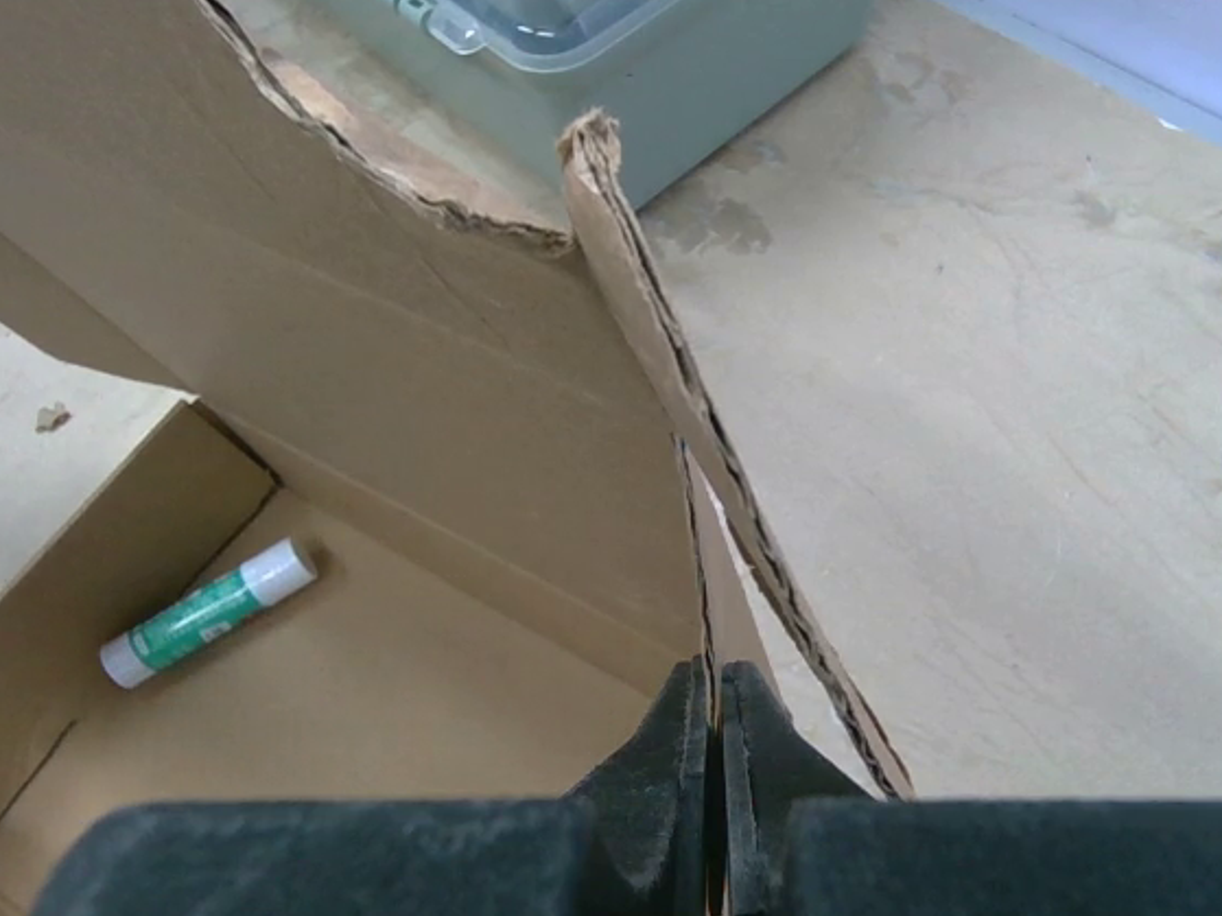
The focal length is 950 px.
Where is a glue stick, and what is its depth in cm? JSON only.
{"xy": [278, 571], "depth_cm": 36.6}
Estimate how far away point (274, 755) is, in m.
0.351
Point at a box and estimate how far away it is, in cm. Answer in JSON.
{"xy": [451, 425], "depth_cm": 18.8}
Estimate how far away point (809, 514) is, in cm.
37.7
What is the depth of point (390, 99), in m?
0.518
